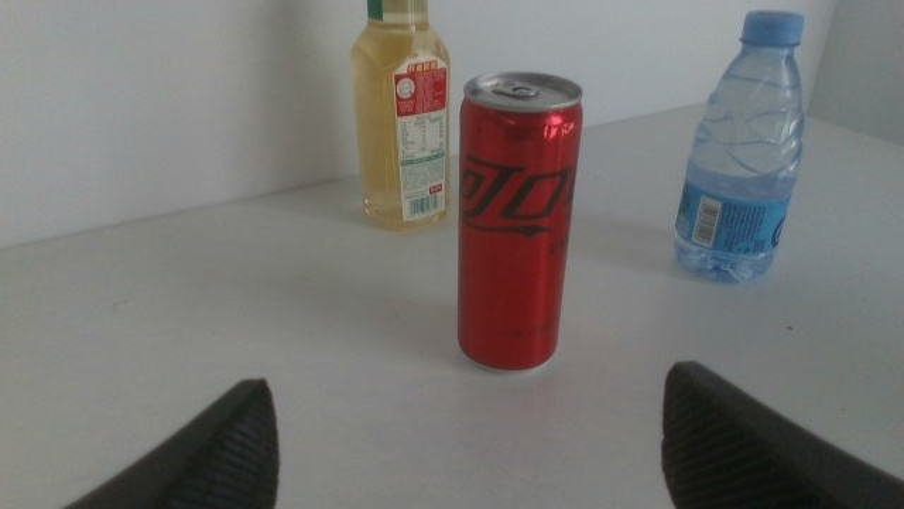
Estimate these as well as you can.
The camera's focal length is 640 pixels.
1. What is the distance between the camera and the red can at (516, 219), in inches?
Approximately 11.5in.
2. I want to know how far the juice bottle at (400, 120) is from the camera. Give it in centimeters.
Approximately 44.5cm.
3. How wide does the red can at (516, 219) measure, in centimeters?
Approximately 5.4cm.
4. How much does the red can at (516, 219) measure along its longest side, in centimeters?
Approximately 15.2cm.
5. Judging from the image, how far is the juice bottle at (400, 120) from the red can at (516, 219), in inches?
Approximately 7.2in.
